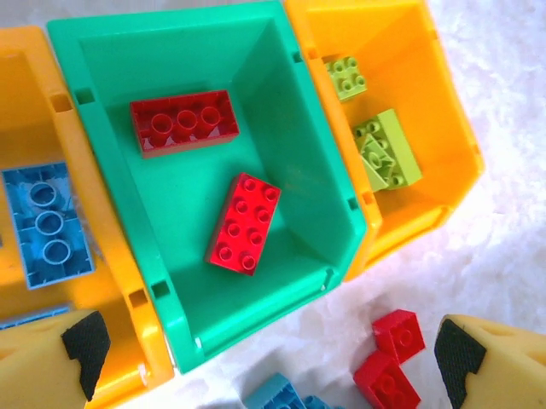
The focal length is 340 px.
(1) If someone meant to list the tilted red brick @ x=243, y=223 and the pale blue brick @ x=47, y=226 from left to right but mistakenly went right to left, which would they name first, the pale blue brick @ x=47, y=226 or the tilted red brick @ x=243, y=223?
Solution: the tilted red brick
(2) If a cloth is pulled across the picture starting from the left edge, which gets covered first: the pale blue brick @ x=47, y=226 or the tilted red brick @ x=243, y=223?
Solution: the pale blue brick
